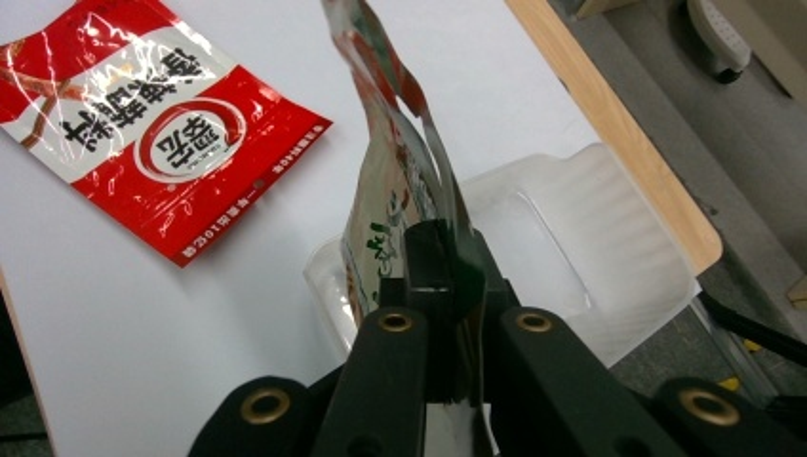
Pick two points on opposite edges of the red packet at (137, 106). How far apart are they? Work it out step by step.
Real size ≈ 19.0 cm
Edge pixels: (39, 33), (258, 197)
Apparent size = sqrt((258 - 39)^2 + (197 - 33)^2) = 274 px
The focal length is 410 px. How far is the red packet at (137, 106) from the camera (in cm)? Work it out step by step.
Depth = focal length * real size / apparent size = 410 * 19.0 / 274 = 28.4 cm
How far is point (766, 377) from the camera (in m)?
1.100
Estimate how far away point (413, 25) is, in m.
0.414
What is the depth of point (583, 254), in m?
0.346
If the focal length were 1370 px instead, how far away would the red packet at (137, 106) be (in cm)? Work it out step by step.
Depth = focal length * real size / apparent size = 1370 * 19.0 / 274 = 95.0 cm
